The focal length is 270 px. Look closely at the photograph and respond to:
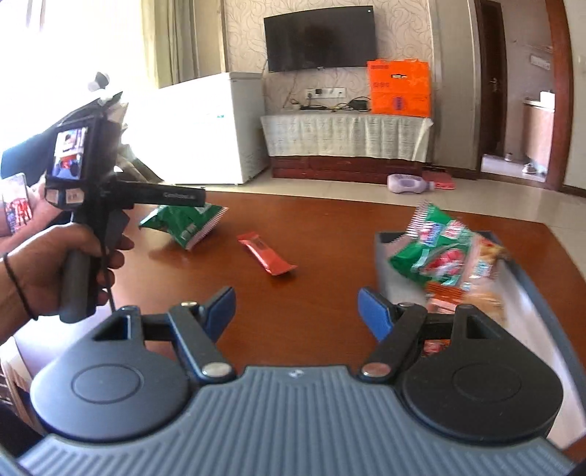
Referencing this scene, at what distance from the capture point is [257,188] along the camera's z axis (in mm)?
2103

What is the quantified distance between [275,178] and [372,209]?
6.114 feet

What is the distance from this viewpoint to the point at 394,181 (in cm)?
180.8

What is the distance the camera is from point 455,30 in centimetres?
151.8

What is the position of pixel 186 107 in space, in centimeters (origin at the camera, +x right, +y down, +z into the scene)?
(-90.9, -97.4, 197.6)

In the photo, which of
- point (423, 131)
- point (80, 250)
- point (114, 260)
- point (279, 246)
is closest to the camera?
point (80, 250)

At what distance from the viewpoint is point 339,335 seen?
25.2 centimetres

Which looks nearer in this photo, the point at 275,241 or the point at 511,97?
the point at 275,241

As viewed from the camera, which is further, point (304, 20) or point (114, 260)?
point (304, 20)

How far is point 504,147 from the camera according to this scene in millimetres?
2823

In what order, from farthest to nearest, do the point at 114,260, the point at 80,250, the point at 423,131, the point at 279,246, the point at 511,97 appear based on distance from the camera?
the point at 511,97 > the point at 423,131 > the point at 279,246 > the point at 114,260 > the point at 80,250

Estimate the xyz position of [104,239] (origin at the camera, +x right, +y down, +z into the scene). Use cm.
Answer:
(-18.1, 1.3, 21.1)

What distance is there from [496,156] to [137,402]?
3.995 metres

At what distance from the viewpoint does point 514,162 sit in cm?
263.1

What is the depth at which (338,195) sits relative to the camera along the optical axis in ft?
6.104

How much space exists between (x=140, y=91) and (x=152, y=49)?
45.3cm

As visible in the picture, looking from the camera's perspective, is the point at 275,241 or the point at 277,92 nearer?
the point at 275,241

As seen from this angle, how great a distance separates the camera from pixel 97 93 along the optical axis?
1024mm

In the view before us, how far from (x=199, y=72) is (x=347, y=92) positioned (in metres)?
1.663

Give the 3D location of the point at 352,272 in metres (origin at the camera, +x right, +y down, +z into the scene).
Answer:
(0.071, 0.059, 0.343)

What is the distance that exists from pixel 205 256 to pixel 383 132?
172.2 centimetres

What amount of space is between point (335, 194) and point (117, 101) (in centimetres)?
149.5

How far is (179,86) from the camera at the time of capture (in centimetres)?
189.5
